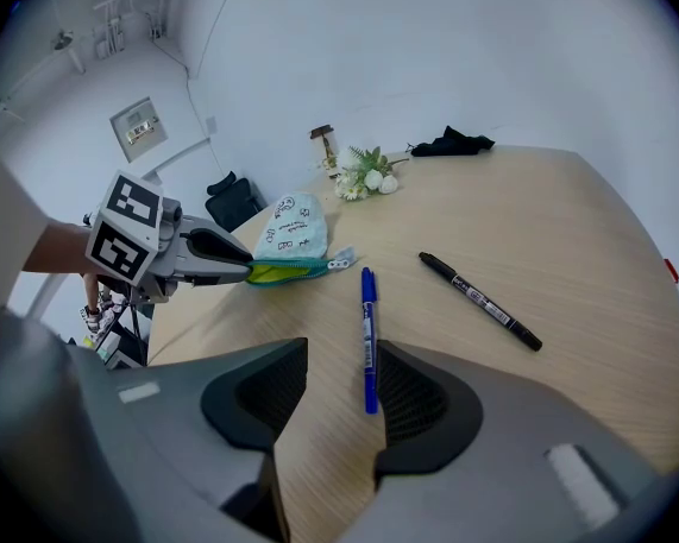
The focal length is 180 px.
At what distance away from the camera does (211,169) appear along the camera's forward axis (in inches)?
64.25

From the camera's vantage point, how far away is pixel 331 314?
192mm

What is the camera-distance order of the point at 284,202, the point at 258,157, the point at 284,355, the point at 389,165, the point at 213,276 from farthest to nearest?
the point at 258,157 > the point at 389,165 > the point at 284,202 > the point at 213,276 > the point at 284,355

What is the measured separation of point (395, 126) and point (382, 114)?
74 millimetres

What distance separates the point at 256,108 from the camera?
90.2 cm

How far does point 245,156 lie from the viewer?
4.584 feet

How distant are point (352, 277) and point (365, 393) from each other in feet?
0.428

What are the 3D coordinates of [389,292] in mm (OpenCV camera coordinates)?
(52, 23, 184)

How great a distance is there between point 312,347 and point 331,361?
0.088 ft

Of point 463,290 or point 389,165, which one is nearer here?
point 463,290

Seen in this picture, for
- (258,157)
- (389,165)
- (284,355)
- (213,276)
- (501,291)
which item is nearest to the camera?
(284,355)

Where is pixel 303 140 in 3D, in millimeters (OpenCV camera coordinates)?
(-218, -767, 898)

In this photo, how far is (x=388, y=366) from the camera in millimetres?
83

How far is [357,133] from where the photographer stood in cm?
68.3

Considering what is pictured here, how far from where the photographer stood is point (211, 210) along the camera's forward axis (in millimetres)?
1659

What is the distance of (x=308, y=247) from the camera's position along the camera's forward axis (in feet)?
0.870

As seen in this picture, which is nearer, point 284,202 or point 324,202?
point 284,202

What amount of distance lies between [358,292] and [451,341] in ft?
0.345

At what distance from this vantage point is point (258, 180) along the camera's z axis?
5.057 feet

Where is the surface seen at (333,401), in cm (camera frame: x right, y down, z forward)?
(-0.5, 10.4, 12.9)

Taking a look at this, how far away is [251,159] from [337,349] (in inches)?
71.55

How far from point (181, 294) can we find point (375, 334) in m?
0.498
